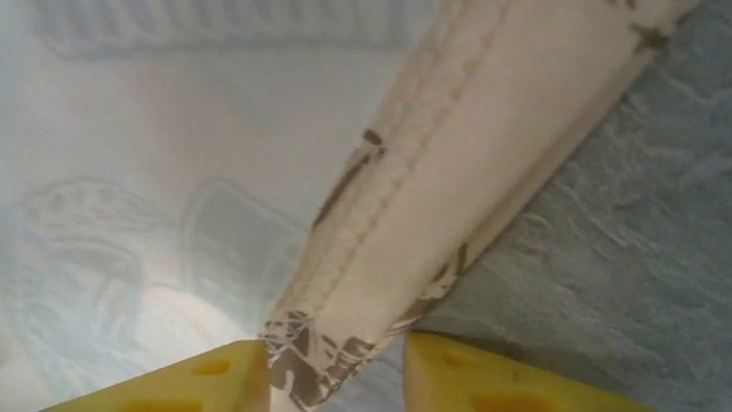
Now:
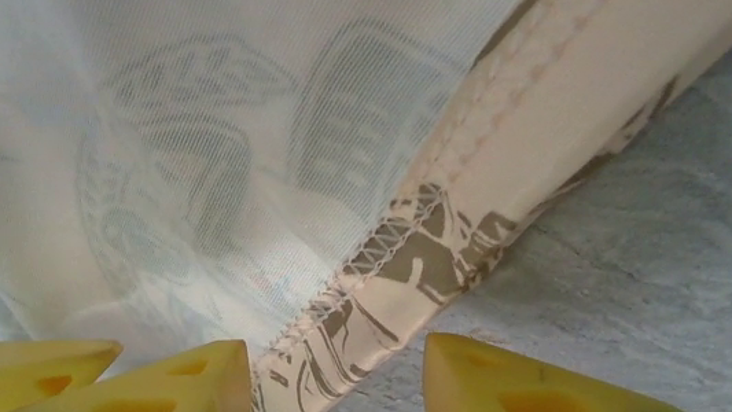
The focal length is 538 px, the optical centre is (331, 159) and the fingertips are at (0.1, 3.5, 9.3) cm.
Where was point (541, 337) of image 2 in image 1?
out of view
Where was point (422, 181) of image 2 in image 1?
[290, 309]
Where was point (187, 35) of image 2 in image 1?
[78, 174]
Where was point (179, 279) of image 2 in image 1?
[93, 367]
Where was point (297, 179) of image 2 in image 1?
[188, 293]
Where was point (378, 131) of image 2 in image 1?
[247, 265]
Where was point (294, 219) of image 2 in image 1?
[190, 326]
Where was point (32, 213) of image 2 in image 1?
out of view
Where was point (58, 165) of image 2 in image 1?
out of view
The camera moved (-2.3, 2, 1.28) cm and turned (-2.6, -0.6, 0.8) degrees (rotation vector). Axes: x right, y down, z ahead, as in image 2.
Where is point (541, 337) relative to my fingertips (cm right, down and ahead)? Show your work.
Same point in image 1: out of view, so can't triangulate
Depth by eye ≈ 9.9 cm
Right of the camera = (x - centre x) * depth / focal length = (541 - 331) * 9.9 / 538 = 3.9 cm
Down from the camera = (y - centre y) * depth / focal length = (337 - 159) * 9.9 / 538 = 3.3 cm
Offset = (right, down, depth) - fingertips = (3.9, 3.3, 9.9) - (0.1, 3.5, 9.3) = (3.8, -0.2, 0.6) cm
Between the fingers? maybe
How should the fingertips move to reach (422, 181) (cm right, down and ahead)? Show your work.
Same point in image 1: (290, 309)
Lens distortion: small
Corrected for the turn = (290, 309) rotated by (2.6, 0.6, -0.8) degrees = (298, 283)
Parallax in x = 298 - 422 = -124 px
Pixels from centre = 298 - 331 = -33 px
Depth = (focal length * move right - pixels from centre * move ahead) / parallax = (538 * (-2.3) - (-33) * 1.28) / (-124) = (-1237.4 - (-42.24)) / (-124) = -1195.16 / (-124) = 9.6 cm
Right of the camera = (x - centre x) * depth / focal length = (422 - 331) * 9.6 / 538 = 1.6 cm
Down from the camera = (y - centre y) * depth / focal length = (181 - 159) * 9.6 / 538 = 0.4 cm
Offset = (right, down, depth) - fingertips = (1.6, 0.4, 9.6) - (0.1, 3.5, 9.3) = (1.5, -3.1, 0.3) cm
Between the fingers? no
